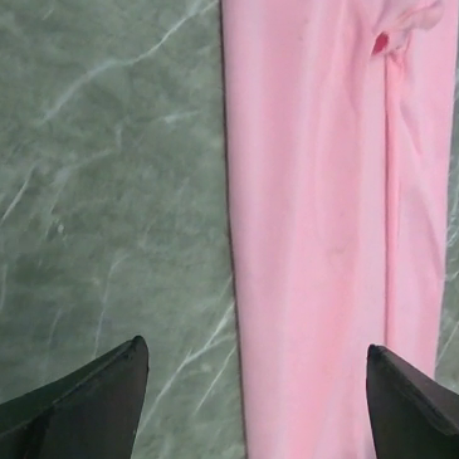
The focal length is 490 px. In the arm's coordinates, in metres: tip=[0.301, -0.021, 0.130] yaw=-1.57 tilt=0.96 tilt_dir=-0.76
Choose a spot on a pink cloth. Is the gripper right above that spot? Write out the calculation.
Pink cloth: pixel (340, 81)
Going straight down, the gripper lands at: (86, 286)
Offset right in the image ≈ 0.168 m
Offset up in the image ≈ 0.110 m
Image right, in the arm's axes = (cos(yaw), sin(yaw)) = (cos(-1.57), sin(-1.57)) = (0.001, -1.000)
Image up, in the arm's axes = (-sin(yaw), cos(yaw)) = (1.000, 0.001)
Move = offset right * image right + offset up * image up = 0.168 * (0.001, -1.000) + 0.110 * (1.000, 0.001) = (0.110, -0.168) m
New position = tip + move = (0.301, -0.021) + (0.110, -0.168) = (0.411, -0.189) m
Length of the move = sqrt(0.110^2 + (-0.168)^2) = 0.201 m
Lined up (within 0.02 m)? 0.201 >= 0.02, so no
